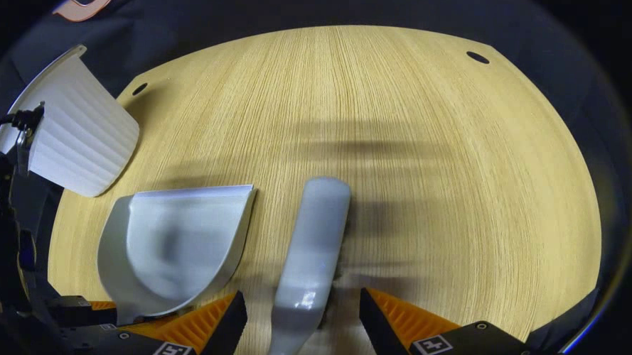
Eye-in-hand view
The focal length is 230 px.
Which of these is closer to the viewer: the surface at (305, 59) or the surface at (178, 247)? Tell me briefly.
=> The surface at (178, 247) is nearer the lens.
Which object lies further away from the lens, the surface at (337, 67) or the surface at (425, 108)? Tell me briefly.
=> Farther: the surface at (337, 67)
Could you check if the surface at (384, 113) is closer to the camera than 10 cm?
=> No.
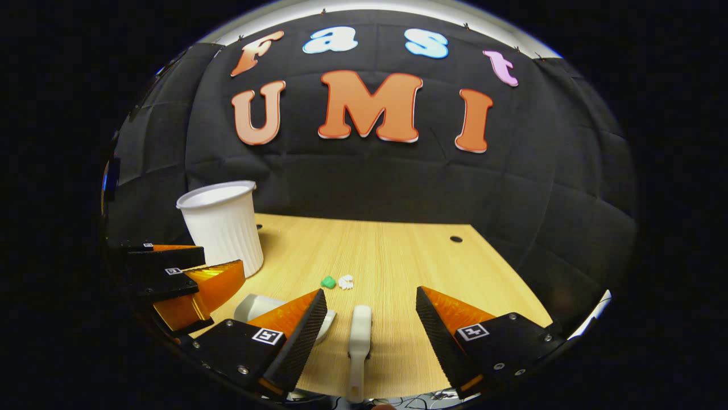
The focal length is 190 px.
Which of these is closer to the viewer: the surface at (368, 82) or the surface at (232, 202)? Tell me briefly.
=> The surface at (232, 202) is nearer the lens.
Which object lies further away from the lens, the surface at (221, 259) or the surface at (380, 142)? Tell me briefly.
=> Farther: the surface at (380, 142)
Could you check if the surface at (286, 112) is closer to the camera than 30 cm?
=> No.
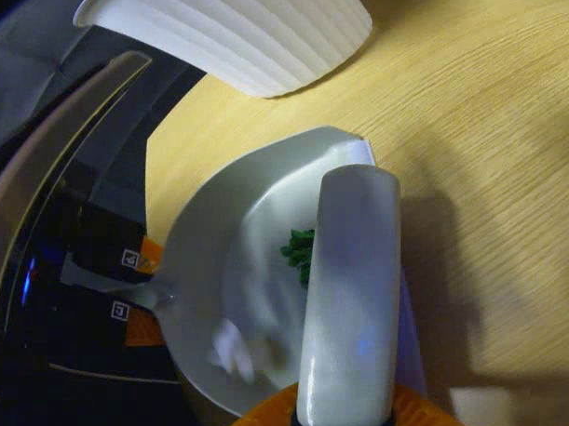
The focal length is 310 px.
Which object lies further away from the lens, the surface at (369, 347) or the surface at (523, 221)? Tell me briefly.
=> Farther: the surface at (523, 221)
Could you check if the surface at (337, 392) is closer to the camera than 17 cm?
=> Yes.
